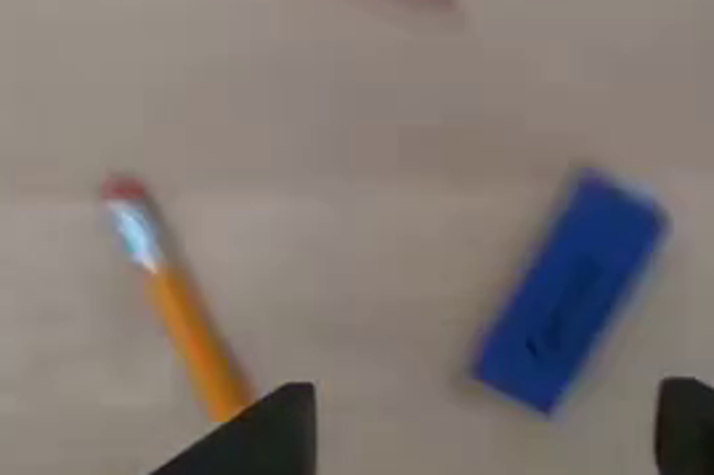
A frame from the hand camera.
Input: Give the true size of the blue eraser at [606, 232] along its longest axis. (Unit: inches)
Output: 2.0 inches.
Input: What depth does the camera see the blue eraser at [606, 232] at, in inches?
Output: 7.0 inches.
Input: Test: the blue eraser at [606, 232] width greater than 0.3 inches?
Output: Yes.
